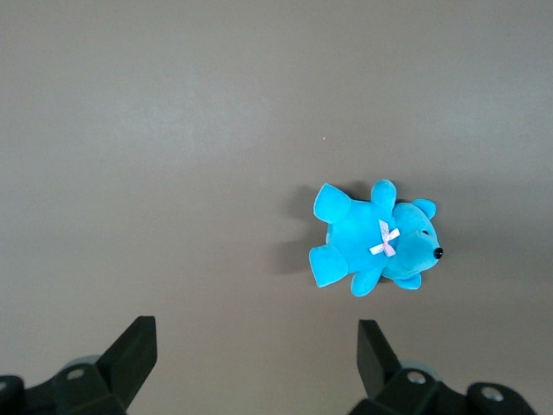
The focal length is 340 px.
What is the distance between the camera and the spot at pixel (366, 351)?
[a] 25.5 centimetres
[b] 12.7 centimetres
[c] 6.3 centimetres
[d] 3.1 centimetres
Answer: [b]
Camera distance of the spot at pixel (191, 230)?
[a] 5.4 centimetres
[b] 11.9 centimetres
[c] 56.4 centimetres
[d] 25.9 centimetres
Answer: [c]
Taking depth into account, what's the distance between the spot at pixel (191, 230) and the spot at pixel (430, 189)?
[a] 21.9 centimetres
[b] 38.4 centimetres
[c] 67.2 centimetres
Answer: [b]
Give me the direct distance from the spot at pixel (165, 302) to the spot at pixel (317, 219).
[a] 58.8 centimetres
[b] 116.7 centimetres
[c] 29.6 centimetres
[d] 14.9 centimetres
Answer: [c]
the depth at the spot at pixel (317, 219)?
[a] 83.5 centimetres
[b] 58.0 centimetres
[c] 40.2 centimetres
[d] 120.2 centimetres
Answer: [b]
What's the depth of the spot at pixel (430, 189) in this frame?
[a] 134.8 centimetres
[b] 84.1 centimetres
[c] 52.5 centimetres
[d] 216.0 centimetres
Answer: [c]
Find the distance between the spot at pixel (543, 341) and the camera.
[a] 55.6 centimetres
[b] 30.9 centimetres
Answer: [a]
